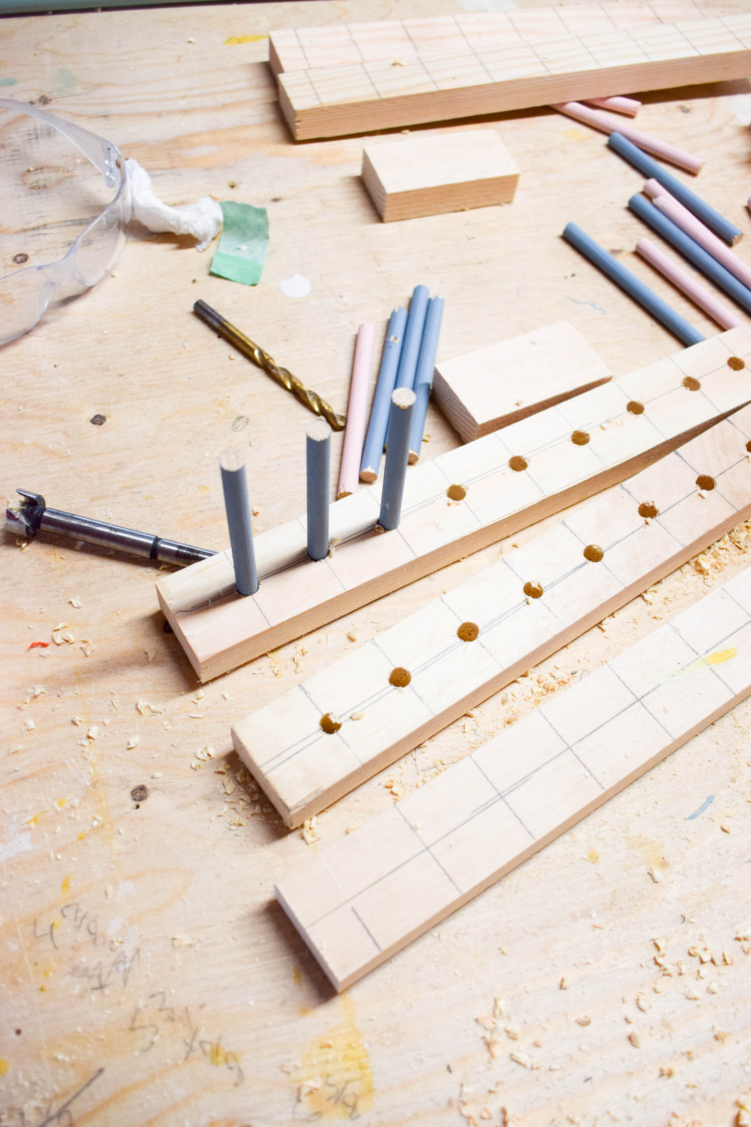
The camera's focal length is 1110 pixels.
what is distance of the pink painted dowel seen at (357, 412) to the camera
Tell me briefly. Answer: 63.9 centimetres.
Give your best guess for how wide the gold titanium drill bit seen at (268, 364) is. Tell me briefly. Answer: Around 0.8 centimetres across.
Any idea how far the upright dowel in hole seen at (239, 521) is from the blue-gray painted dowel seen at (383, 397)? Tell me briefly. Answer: Just about 16.4 centimetres.
